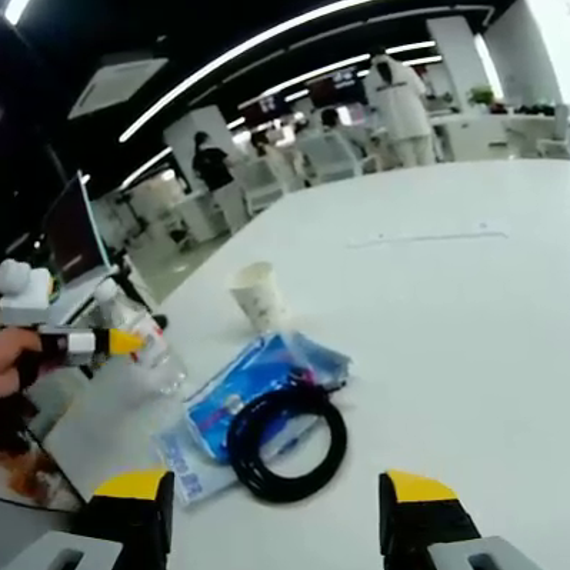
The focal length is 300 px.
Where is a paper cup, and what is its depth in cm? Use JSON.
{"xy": [256, 292], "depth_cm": 37.5}
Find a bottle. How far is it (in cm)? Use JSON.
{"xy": [122, 313], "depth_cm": 33.8}
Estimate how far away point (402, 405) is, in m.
0.245
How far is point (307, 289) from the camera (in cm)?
47.4
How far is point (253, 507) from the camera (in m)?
0.224
